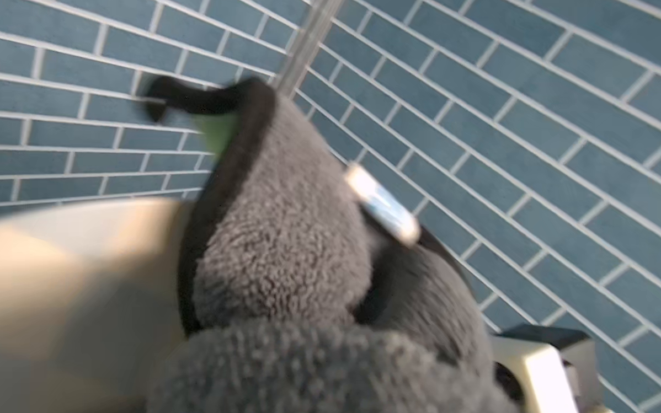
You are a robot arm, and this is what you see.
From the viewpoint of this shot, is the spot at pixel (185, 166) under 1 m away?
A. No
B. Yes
B
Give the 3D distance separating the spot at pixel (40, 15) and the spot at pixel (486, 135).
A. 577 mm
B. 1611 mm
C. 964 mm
A
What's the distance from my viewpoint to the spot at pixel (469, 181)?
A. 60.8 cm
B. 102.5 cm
A
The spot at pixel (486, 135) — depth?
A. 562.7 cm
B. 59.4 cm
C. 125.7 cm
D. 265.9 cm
B
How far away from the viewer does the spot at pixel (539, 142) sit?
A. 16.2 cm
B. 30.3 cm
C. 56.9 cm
C
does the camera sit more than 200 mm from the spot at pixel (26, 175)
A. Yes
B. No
A
